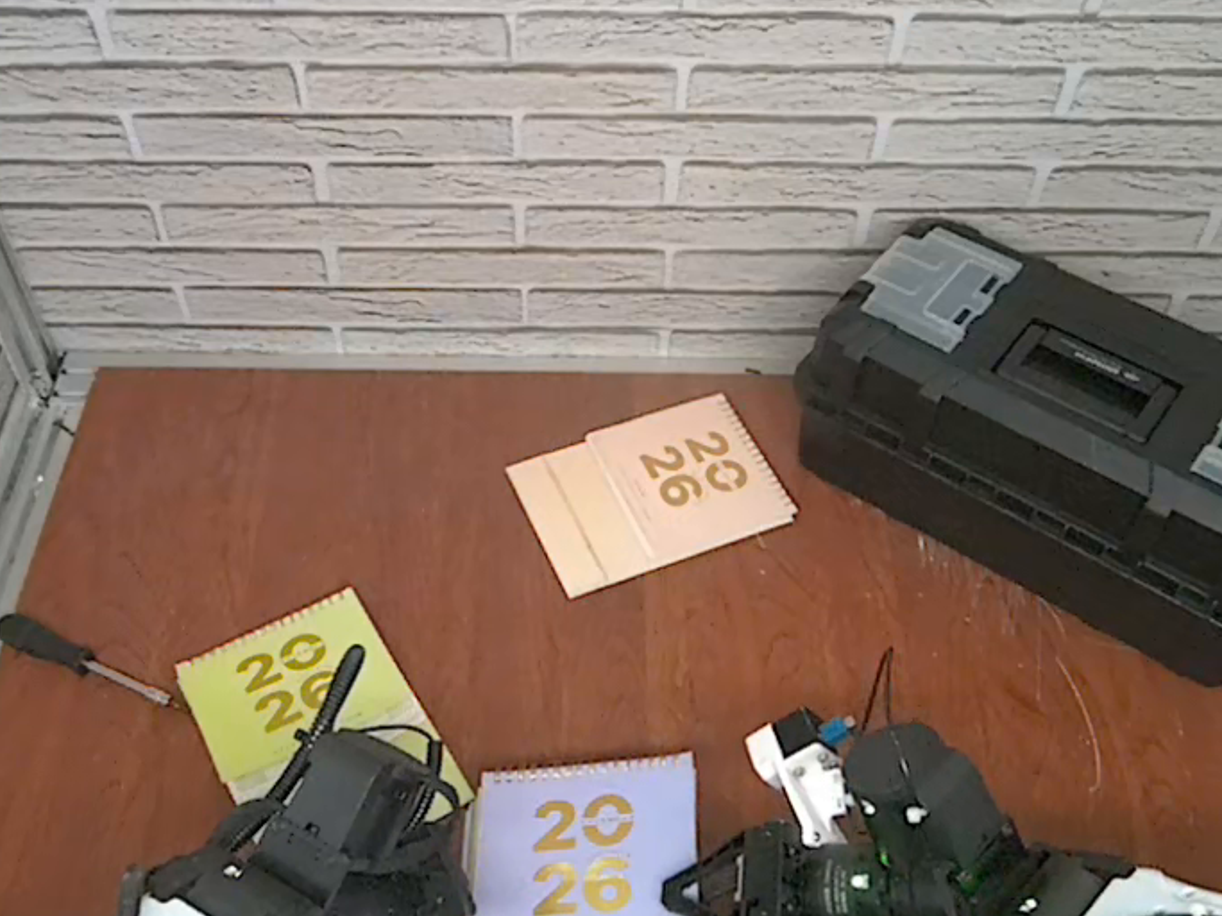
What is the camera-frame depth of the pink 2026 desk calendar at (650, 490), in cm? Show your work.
Actual span ≈ 21.5 cm
Edges: (537, 529), (763, 450)
Span in pixels = √((763 - 537)² + (529 - 450)²) = 239 px
Focal length ≈ 1300 px
Depth = focal length × actual span / span in pixels = 1300 × 21.5 / 239 = 116.9 cm
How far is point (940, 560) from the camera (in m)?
1.09
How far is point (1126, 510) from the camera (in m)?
0.94
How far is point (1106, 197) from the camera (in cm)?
113.4
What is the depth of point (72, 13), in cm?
100.1
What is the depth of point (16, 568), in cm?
110.1
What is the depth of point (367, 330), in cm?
124.7
